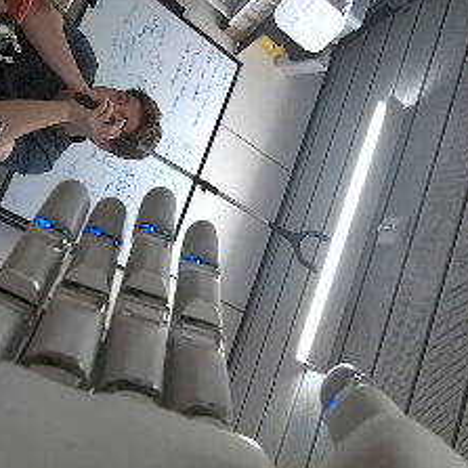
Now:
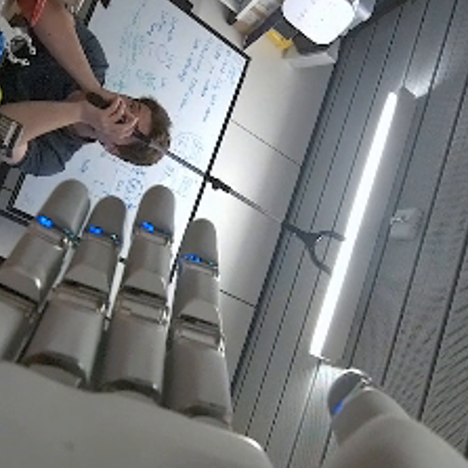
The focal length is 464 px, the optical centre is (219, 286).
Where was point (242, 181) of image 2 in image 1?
[231, 184]
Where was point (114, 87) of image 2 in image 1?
[103, 87]
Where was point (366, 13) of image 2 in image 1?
[357, 22]
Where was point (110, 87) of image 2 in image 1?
[99, 87]
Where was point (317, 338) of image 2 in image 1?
[304, 343]
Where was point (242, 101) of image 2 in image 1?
[233, 106]
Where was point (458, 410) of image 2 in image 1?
[442, 418]
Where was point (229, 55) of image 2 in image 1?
[221, 60]
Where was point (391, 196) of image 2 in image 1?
[379, 203]
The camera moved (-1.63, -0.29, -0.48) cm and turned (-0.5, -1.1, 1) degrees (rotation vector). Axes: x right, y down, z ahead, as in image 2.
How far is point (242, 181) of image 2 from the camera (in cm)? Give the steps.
Match in image 1: (231, 184)
Lens distortion: small, but non-square pixels can throw off triangulation
Depth ≈ 277.4 cm
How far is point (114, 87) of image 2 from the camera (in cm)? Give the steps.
Match in image 1: (103, 87)
Lens distortion: small, but non-square pixels can throw off triangulation
Depth ≈ 215.0 cm
